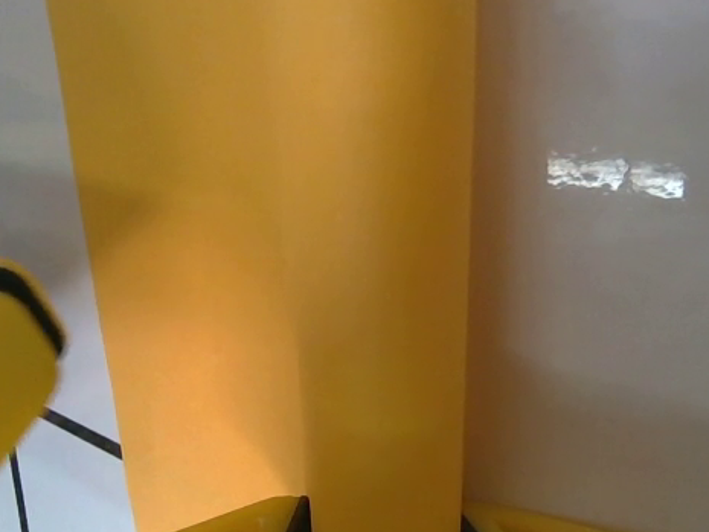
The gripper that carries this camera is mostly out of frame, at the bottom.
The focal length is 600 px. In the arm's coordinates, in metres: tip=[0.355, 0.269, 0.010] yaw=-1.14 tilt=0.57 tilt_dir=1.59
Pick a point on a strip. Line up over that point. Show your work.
Strip: at (99, 441)
Spot straight below the gripper: (384, 524)
Error right in the picture ≈ -0.077 m
Error up in the picture ≈ -0.007 m (as if seen from straight overhead; perspective puts the point's pixel above the landing spot)
Picture right, in the arm's axes = (cos(yaw), sin(yaw)) = (cos(-1.14), sin(-1.14)) = (0.418, -0.909)
Picture up, in the arm's axes = (-sin(yaw), cos(yaw)) = (0.909, 0.418)
Move = error right · picture right + error up · picture up = -0.077 · (0.418, -0.909) + (-0.007) · (0.909, 0.418) = (-0.039, 0.067) m
New position = tip + move = (0.355, 0.269) + (-0.039, 0.067) = (0.316, 0.336) m
Distance to move = √((-0.039)² + 0.067²) = 0.078 m
Lined up already (within 0.02 m)? 0.078 ≥ 0.02, so no
